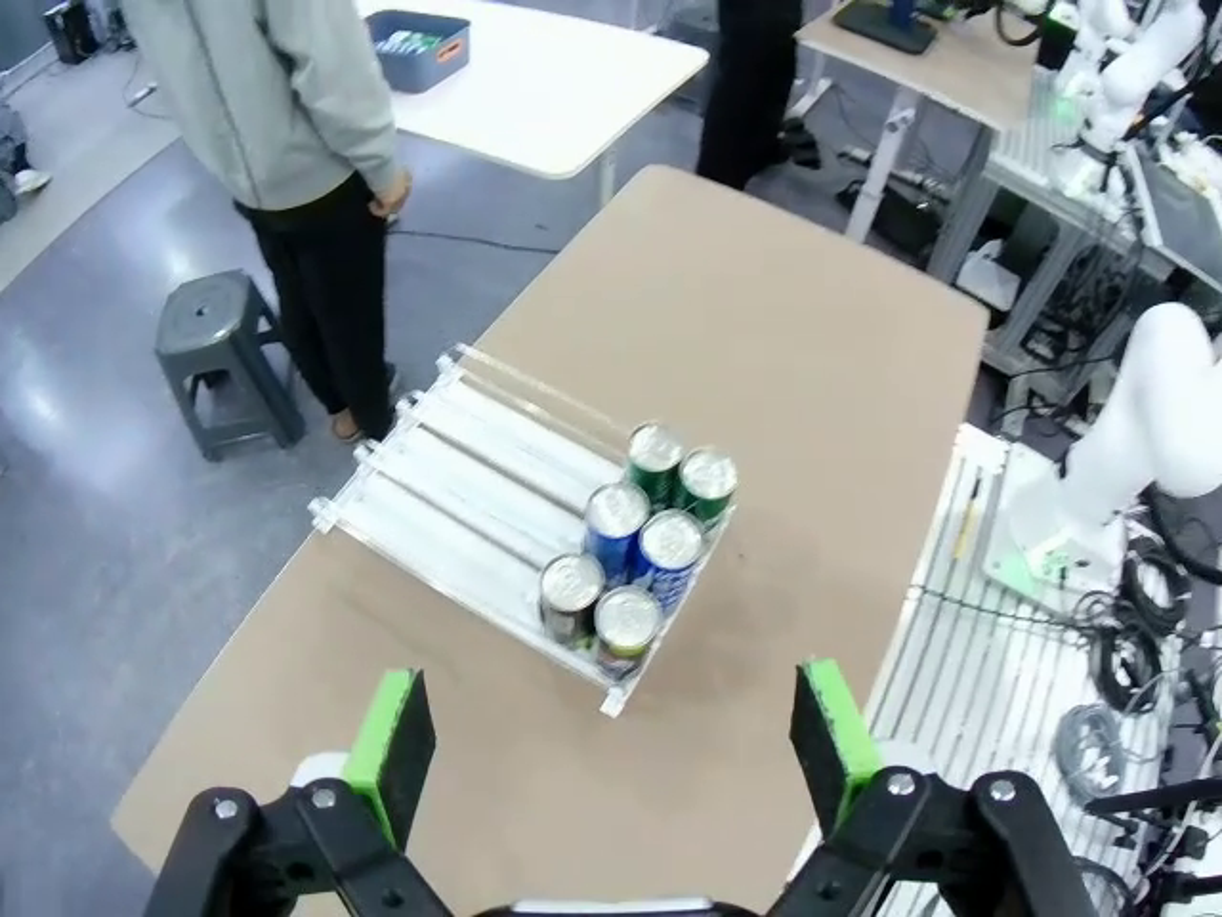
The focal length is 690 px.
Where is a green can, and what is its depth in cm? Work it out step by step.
Position in the image: (707, 472)
Endpoints: (680, 474), (731, 499)
Span in the image = sqrt((731 - 680)^2 + (499 - 474)^2) = 57 px
Physical span: about 5.0 cm
Depth = focal length * physical span / span in the image = 690 * 5.0 / 57 = 60.5 cm
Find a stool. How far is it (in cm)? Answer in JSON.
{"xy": [210, 335], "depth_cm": 144.4}
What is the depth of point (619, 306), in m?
0.884
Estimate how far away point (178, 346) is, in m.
1.426
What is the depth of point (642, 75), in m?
1.231
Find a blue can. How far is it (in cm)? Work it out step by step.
Position in the image: (617, 511)
Endpoints: (587, 534), (638, 534)
Span in the image = 638 - 587 = 51 px
Physical span: about 4.3 cm
Depth = focal length * physical span / span in the image = 690 * 4.3 / 51 = 58.2 cm
